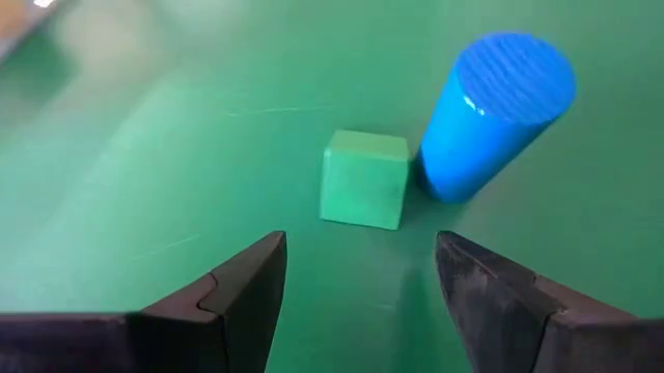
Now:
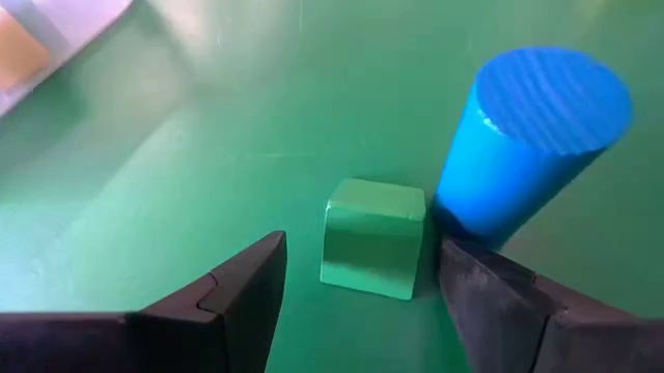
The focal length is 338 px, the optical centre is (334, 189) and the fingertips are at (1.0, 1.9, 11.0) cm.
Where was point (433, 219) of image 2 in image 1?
[416, 168]
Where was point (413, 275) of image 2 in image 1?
[399, 210]
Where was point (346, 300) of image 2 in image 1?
[341, 234]
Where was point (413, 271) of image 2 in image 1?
[399, 207]
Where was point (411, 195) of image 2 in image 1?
[397, 144]
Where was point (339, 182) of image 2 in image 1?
[333, 133]
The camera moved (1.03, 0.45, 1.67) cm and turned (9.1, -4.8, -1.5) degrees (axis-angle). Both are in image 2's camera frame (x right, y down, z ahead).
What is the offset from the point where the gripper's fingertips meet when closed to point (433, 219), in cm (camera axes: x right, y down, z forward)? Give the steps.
Same point in image 1: (416, 168)
Lens distortion: small
With the camera's turn undone = (416, 168) rotated by (-9.1, 4.8, 1.5) degrees = (447, 225)
Disparity in x = 447 - 433 = 14 px
Pixels from centre = 447 - 334 = 113 px
Depth = (focal length · move right - pixels from centre · move ahead) / disparity = (338 · 1.03 - 113 · 1.67) / 14 = (348.14 - 188.71) / 14 = 159.43 / 14 = 11.4 cm
Right of the camera = (x - centre x) · depth / focal length = (433 - 334) · 11.4 / 338 = 3.3 cm
Down from the camera = (y - centre y) · depth / focal length = (219 - 189) · 11.4 / 338 = 1.0 cm
From the fingertips = (right, down, depth) - fingertips = (3.3, 1.0, 11.4) - (1.0, 1.9, 11.0) = (2.3, -0.9, 0.4) cm
Would closing now pinch that exact spot? maybe
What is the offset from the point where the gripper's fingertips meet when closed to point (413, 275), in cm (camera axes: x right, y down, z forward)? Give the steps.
Same point in image 1: (399, 210)
Lens distortion: small
With the camera's turn undone = (399, 210) rotated by (-9.1, 4.8, 1.5) degrees = (430, 268)
Disparity in x = 430 - 413 = 17 px
Pixels from centre = 430 - 334 = 96 px
Depth = (focal length · move right - pixels from centre · move ahead) / disparity = (338 · 1.03 - 96 · 1.67) / 17 = (348.14 - 160.32) / 17 = 187.82 / 17 = 11.0 cm
Right of the camera = (x - centre x) · depth / focal length = (413 - 334) · 11.0 / 338 = 2.6 cm
Down from the camera = (y - centre y) · depth / focal length = (275 - 189) · 11.0 / 338 = 2.8 cm
From the fingertips = (right, down, depth) - fingertips = (2.6, 2.8, 11.0) - (1.0, 1.9, 11.0) = (1.6, 0.9, 0.0) cm
Would closing now pinch that exact spot? yes
